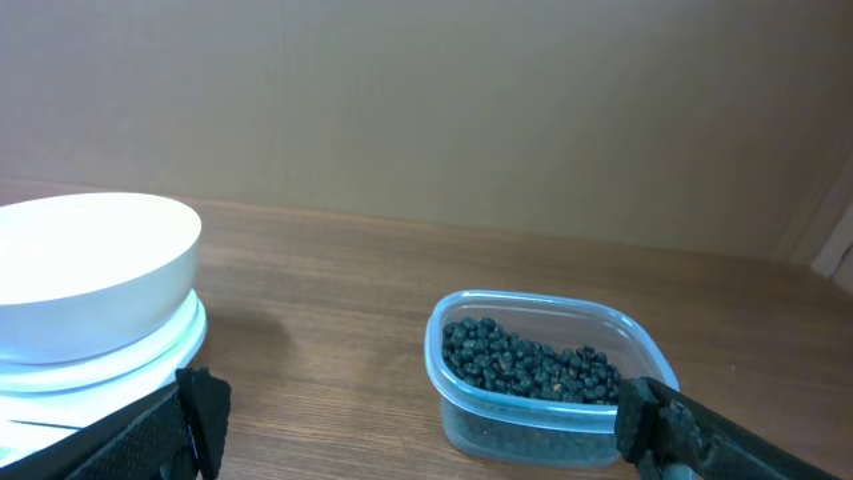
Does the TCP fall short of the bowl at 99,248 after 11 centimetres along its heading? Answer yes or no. yes
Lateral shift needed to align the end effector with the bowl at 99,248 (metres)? About 0.280 metres left.
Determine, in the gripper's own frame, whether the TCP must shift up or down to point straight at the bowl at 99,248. Move down.
